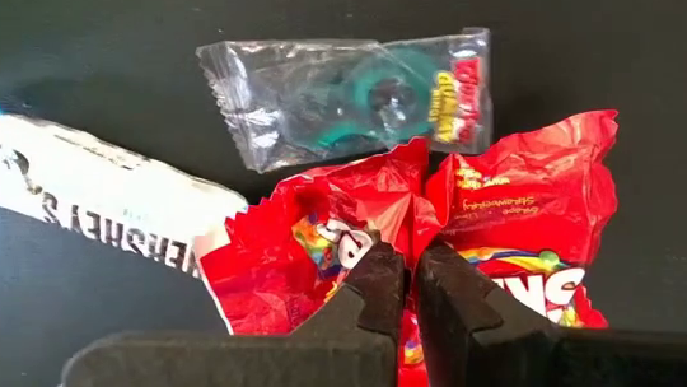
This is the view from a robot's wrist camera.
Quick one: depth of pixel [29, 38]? 4.7 in.
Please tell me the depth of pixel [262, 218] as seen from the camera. 4.4 in.
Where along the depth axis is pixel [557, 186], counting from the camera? 3.7 in.
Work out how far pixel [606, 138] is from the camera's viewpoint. 3.7 in.
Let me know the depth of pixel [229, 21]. 4.4 in.
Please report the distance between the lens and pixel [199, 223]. 5.0 in.
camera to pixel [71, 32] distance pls 4.7 in.
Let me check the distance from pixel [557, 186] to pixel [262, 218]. 3.0 in.
